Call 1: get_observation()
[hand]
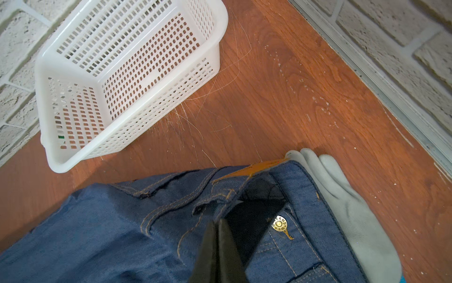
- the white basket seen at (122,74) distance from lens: 38.0 centimetres
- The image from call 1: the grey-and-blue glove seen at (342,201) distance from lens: 19.8 centimetres
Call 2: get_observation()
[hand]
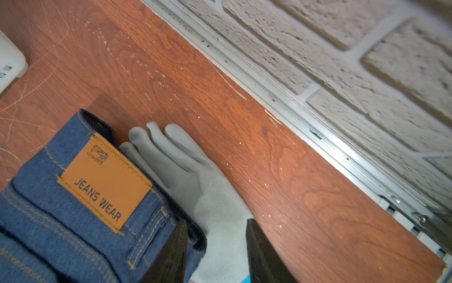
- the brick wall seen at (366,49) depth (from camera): 11.7 centimetres
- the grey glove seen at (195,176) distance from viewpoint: 16.7 centimetres
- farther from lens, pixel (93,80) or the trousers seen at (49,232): pixel (93,80)
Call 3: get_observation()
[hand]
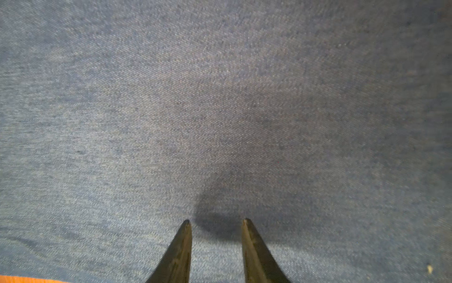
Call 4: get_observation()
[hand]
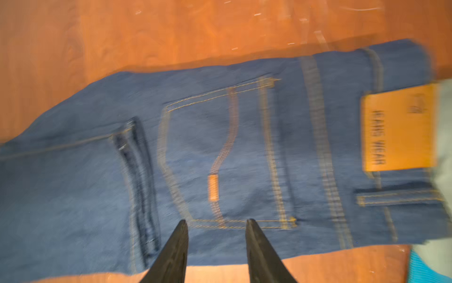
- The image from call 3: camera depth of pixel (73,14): 9.2 centimetres
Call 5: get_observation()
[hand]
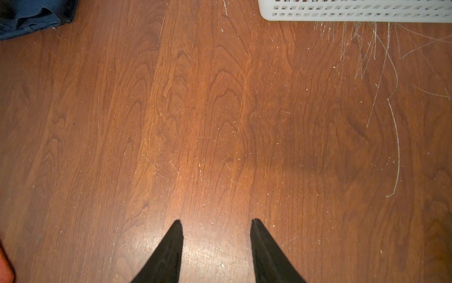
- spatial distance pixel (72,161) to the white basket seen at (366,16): 46.5 centimetres
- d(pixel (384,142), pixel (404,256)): 12.0 centimetres
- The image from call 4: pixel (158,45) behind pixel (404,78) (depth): 6.8 centimetres
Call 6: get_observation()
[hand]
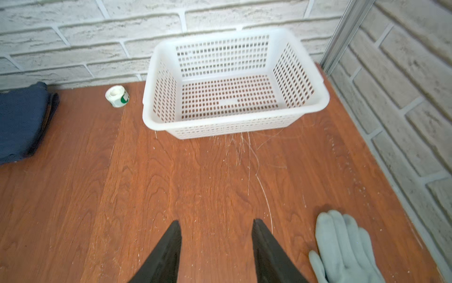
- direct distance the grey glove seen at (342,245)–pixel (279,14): 47.8 centimetres
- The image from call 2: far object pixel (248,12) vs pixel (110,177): pixel (248,12)
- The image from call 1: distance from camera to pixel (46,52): 31.8 centimetres
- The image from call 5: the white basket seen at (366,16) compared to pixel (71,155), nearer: the white basket seen at (366,16)
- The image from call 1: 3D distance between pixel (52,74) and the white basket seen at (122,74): 12.7 centimetres
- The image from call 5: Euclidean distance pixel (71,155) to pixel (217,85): 25.2 centimetres
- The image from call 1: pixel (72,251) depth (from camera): 30.4 centimetres
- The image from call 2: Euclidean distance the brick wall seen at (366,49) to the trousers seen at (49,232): 31.0 centimetres
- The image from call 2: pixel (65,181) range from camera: 14.4 centimetres
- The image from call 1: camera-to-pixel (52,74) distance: 33.0 centimetres
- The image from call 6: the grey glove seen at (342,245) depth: 25.6 centimetres
